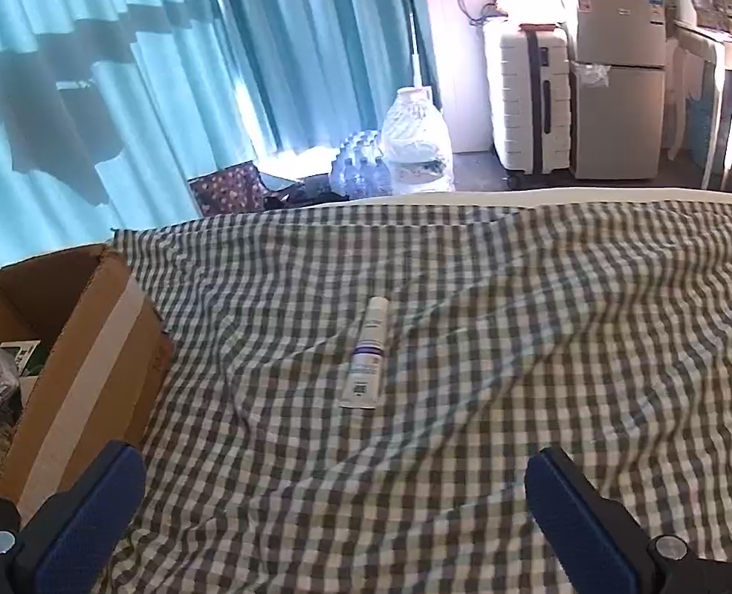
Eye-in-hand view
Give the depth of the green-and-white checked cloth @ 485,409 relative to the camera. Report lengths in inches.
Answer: approx. 14 inches
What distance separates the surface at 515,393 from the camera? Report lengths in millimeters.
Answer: approx. 358 millimeters
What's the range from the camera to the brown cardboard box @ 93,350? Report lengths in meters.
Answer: approx. 0.33 meters
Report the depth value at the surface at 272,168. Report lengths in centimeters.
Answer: approx. 213 centimeters
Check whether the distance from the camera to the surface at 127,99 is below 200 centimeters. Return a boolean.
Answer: true
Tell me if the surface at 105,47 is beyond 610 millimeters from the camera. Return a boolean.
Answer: true
